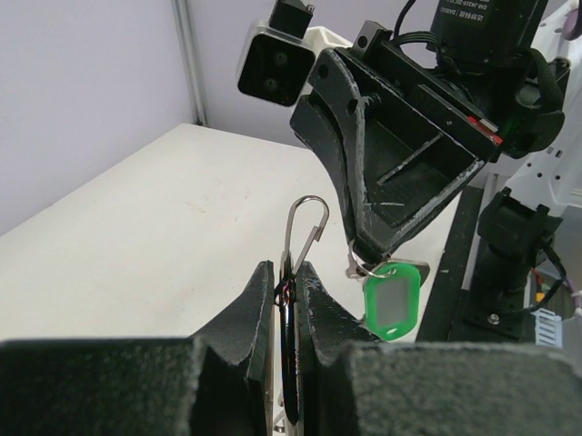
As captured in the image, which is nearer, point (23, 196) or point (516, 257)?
point (516, 257)

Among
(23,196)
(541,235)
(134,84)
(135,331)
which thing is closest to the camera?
(541,235)

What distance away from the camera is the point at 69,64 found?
28.15 inches

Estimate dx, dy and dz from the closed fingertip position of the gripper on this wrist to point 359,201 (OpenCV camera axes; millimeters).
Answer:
(28, -27, 9)

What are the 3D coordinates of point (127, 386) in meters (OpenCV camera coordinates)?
(-0.013, 0.013, 0.031)

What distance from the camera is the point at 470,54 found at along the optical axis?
0.815 feet

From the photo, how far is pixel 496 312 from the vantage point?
0.520 m

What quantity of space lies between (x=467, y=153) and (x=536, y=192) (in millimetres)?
338

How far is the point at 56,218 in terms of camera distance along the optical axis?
0.725 metres

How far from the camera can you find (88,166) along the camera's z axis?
81.0 cm

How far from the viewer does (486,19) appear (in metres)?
0.237

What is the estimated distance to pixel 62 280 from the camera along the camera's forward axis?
603 mm

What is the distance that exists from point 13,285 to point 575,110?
2.538 feet

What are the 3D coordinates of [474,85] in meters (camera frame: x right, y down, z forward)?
(0.124, -0.089, 0.264)

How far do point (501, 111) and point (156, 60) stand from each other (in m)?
0.811

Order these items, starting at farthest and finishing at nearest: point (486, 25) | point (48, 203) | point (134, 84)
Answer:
point (134, 84), point (48, 203), point (486, 25)

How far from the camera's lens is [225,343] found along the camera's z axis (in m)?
0.073

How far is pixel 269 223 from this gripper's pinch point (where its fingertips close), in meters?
0.543

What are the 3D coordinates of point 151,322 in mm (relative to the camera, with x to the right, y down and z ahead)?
(-191, 142, 537)

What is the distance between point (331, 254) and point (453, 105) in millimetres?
442

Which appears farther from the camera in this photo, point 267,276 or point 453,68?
point 453,68

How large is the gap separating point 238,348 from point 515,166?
83.5 cm

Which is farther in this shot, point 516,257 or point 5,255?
point 5,255

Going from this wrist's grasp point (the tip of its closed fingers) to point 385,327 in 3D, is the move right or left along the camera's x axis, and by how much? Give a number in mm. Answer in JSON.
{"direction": "right", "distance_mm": 34}

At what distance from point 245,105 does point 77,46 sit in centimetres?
37.8

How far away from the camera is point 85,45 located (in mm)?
733

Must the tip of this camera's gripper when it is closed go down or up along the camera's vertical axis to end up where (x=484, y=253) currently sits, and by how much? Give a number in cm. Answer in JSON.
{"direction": "down", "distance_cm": 3.1}
